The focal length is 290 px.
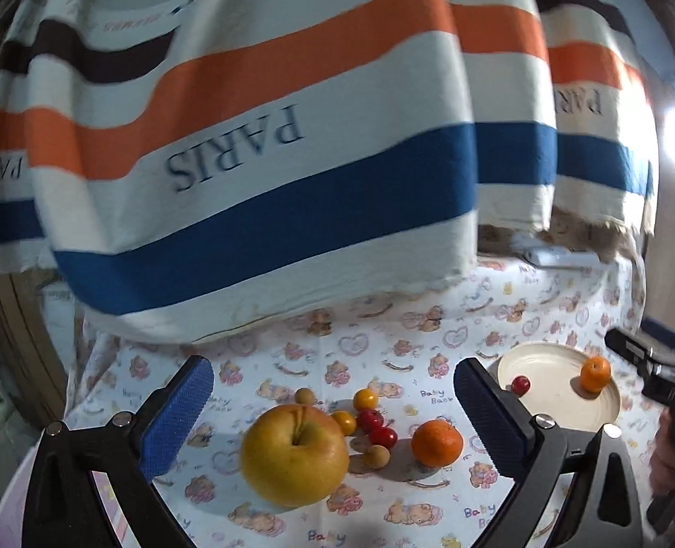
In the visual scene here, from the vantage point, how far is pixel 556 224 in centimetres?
42.6

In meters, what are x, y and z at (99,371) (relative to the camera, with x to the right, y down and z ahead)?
(-0.342, 0.141, 0.287)

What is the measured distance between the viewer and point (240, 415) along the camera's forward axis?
0.953ft

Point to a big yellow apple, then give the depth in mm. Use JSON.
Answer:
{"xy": [294, 456], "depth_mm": 173}

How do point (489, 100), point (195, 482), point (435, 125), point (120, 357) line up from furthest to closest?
point (120, 357)
point (489, 100)
point (195, 482)
point (435, 125)

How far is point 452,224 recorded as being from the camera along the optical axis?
7.33 inches

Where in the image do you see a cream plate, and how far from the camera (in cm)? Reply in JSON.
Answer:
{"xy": [561, 407], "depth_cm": 24.5}

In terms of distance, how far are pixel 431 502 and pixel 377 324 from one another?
205 mm

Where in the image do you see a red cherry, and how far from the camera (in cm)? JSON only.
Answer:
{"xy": [520, 384], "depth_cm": 28.3}

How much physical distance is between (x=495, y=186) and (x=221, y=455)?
39.1cm

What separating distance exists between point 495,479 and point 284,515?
19.6 cm

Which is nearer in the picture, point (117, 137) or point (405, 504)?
point (405, 504)

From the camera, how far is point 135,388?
293mm

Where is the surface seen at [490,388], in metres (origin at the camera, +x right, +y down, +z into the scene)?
(0.053, 0.039, 0.082)

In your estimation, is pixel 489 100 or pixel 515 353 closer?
pixel 489 100

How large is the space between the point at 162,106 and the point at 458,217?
252 millimetres

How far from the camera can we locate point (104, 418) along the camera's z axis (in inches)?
10.14

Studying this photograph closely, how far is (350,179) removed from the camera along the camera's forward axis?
21.7 centimetres

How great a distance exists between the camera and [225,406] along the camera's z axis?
0.301 metres

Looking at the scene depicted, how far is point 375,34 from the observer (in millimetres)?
168
